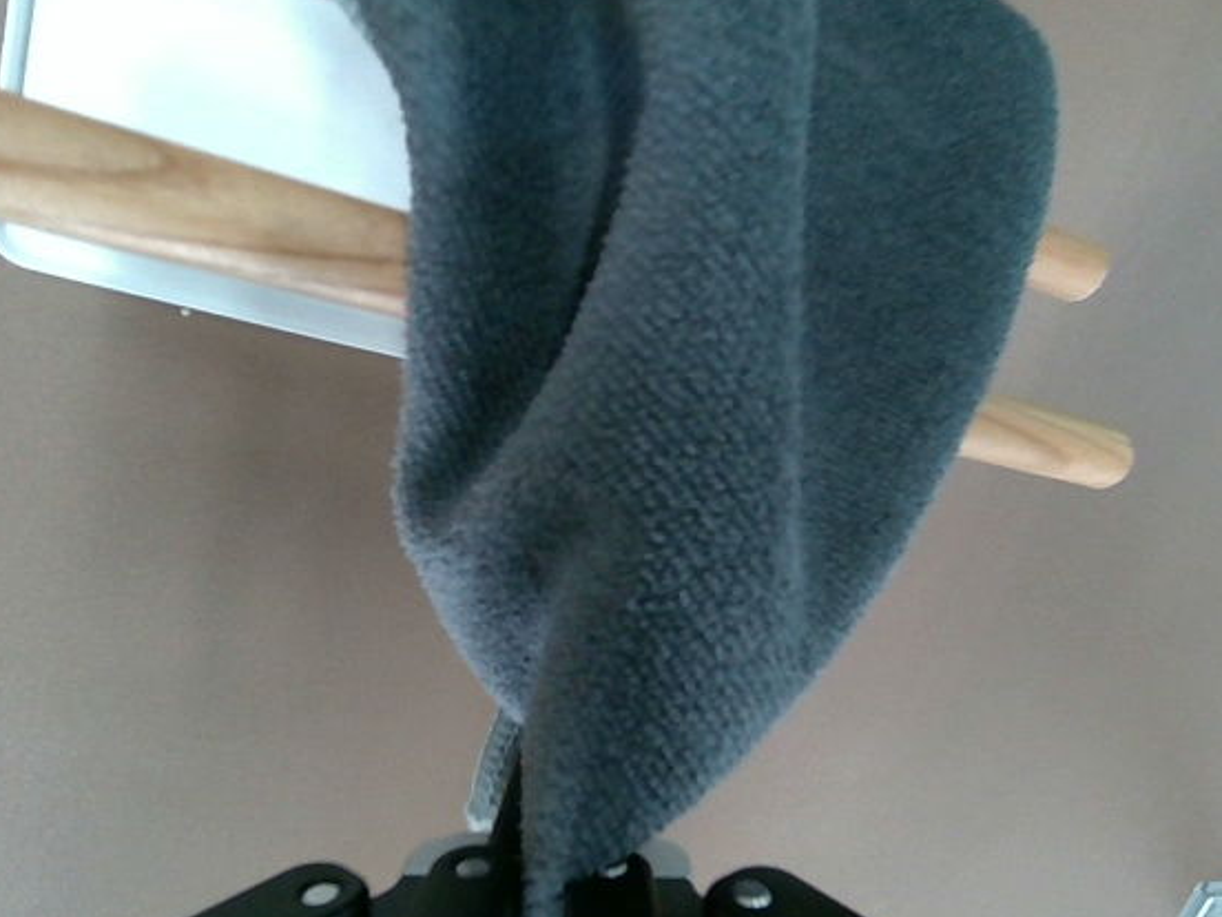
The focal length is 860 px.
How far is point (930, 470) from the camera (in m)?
0.13
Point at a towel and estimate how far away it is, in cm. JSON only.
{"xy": [720, 375], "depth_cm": 10.7}
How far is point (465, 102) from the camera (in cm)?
11.7
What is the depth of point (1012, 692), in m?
0.42
